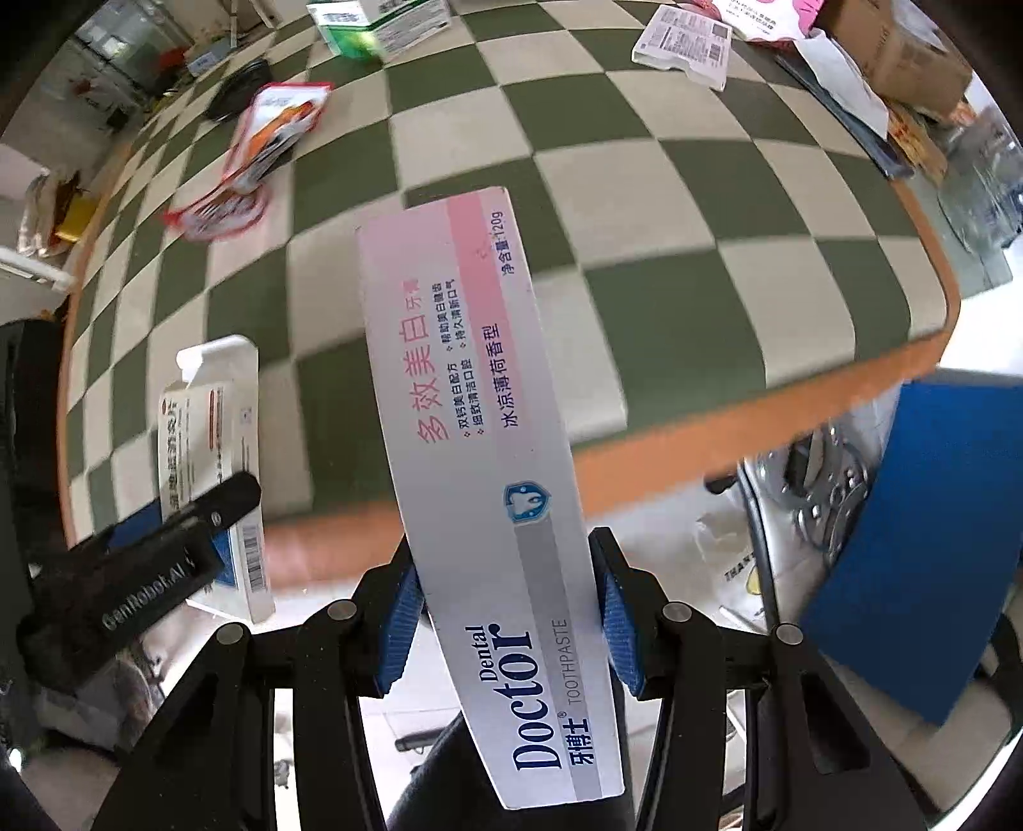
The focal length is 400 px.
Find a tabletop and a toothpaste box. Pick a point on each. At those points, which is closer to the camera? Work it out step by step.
Tabletop: at (703, 191), depth ≈ 14.6 cm
Toothpaste box: at (476, 409), depth ≈ 9.8 cm
Depths: 9.8 < 14.6
Closer: toothpaste box
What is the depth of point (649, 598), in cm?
8.3
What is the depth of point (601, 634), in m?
0.098
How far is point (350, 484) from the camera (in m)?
0.151
